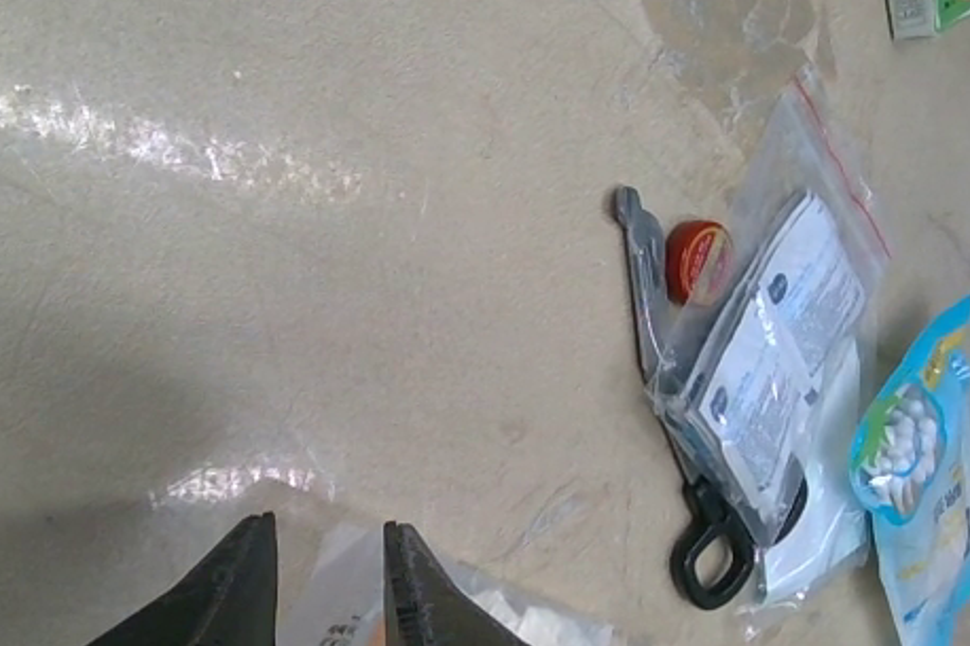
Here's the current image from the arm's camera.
**Question:** How far should the hand move laterally to line up with the bagged gauze pack seen at 913,456? (in centimetres) Reply in plain English.
**Answer:** 21.4 centimetres right to line up with the bagged gauze pack seen at 913,456.

**Question:** Estimate how much forward motion is left before the fingertips come level with the bagged gauze pack seen at 913,456. (in centimetres) Reply in plain English.
**Answer:** I'd say 10.9 centimetres.

